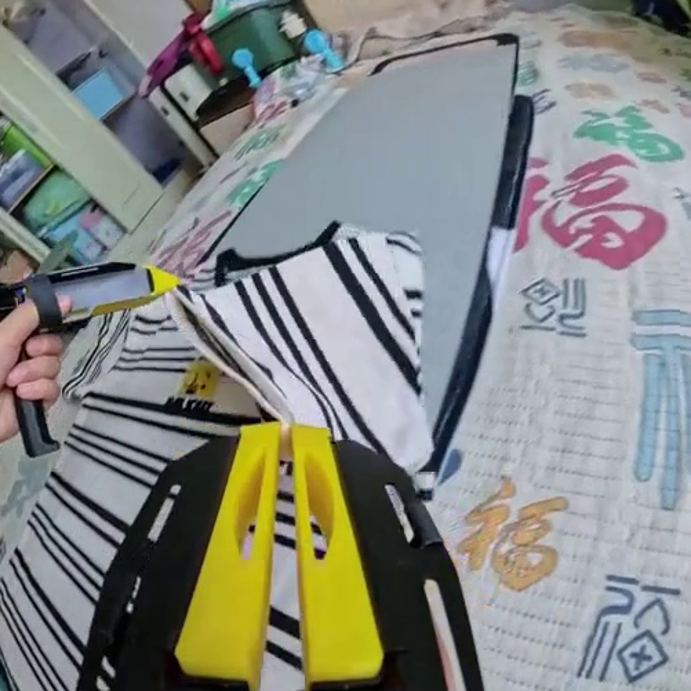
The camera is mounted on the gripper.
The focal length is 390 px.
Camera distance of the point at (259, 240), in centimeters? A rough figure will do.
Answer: 77 cm
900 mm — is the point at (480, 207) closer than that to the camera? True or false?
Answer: true
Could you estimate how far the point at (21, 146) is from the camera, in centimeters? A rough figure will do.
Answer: 214 cm
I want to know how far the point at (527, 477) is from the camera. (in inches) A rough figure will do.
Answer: 12 in
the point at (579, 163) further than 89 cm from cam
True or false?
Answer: false
